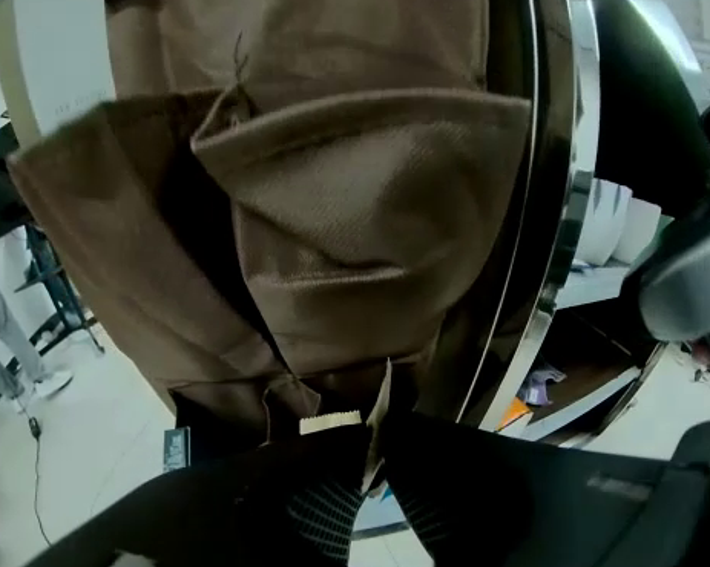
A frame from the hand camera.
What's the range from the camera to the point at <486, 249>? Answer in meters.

It's roughly 0.082 m from the lens.

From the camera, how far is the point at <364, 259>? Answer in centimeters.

About 6.9 cm.

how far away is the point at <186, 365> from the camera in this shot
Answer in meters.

Depth: 0.116 m.

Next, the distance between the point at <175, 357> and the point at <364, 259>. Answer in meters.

They're about 0.120 m apart.

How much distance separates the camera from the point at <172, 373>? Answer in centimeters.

Looks like 12.6 cm.

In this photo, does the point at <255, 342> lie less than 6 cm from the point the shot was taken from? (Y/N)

N

